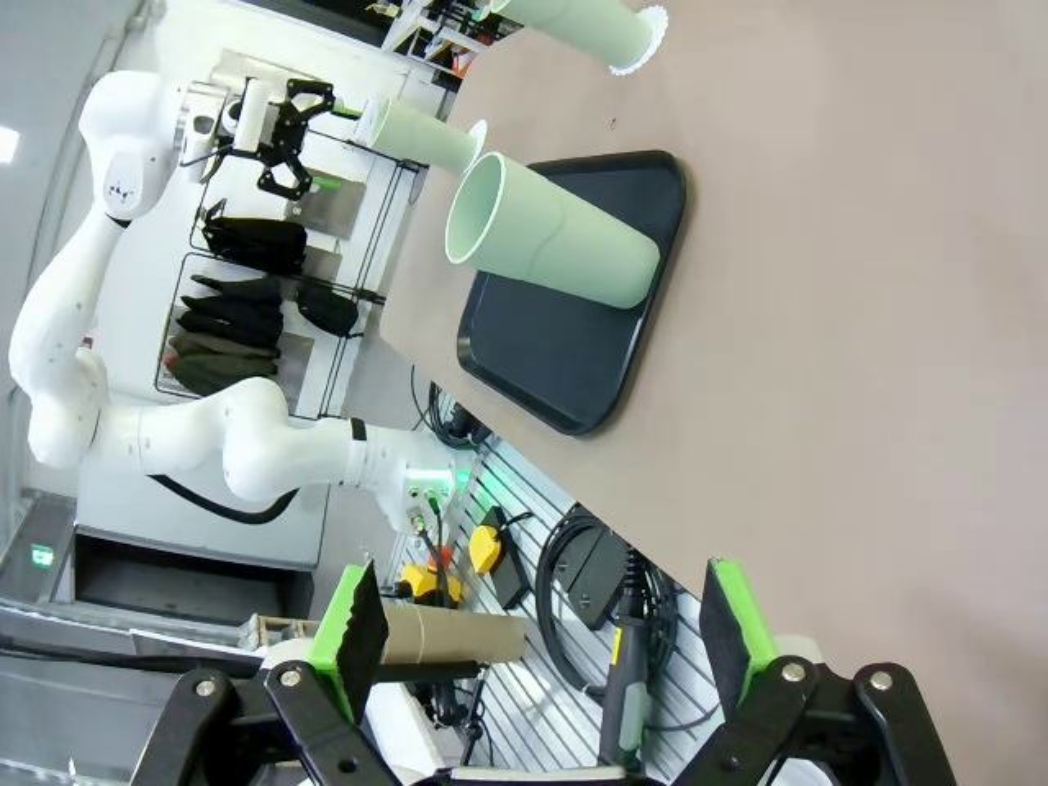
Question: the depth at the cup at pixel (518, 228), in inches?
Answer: 15.4 in.

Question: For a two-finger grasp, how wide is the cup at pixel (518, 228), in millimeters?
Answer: 71 mm.

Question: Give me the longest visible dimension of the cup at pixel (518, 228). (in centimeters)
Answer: 17.0 cm.

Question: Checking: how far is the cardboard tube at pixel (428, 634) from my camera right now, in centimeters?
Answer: 69.0 cm.

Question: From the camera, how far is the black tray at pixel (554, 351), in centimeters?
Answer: 57.8 cm.

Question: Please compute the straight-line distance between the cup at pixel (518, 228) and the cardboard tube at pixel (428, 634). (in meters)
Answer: 0.512 m.

